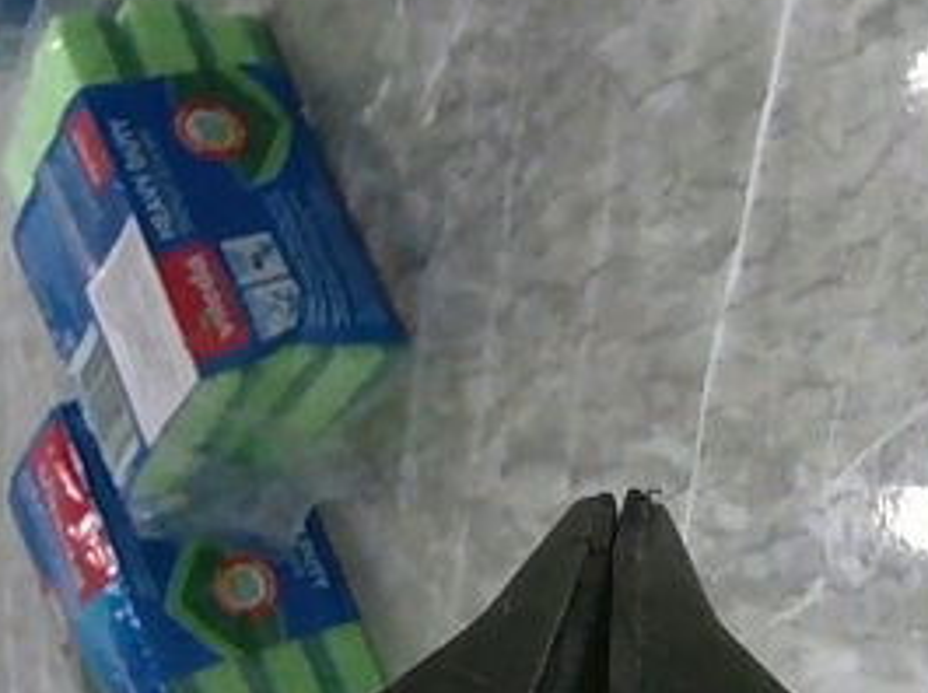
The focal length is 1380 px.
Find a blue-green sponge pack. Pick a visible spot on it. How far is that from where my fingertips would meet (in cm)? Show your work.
Where the fingertips would meet: pixel (618, 528), depth: about 14.9 cm
Blue-green sponge pack: pixel (194, 257), depth: about 34.6 cm
Forward = object depth - fingertip depth = 34.6 - 14.9 = 19.7 cm
Right of the fingertips: about -11.4 cm
Down from the fingertips: about -4.4 cm
Total distance = sqrt(forward^2 + right^2 + down^2) = sqrt(19.7^2 + (-11.4)^2 + (-4.4)^2) = 23.2 cm
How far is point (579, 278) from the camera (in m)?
0.321
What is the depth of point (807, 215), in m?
0.269
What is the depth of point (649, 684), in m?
0.091
